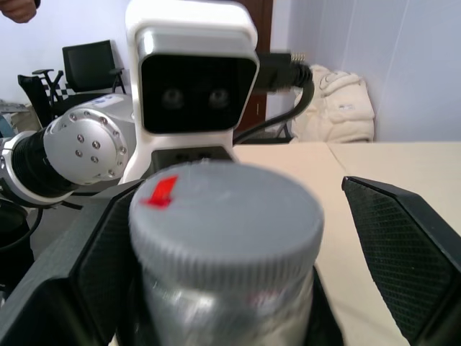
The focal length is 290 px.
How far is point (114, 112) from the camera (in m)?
0.204
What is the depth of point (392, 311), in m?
0.074
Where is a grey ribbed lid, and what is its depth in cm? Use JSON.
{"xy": [245, 221], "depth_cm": 6.7}
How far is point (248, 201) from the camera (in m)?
0.074
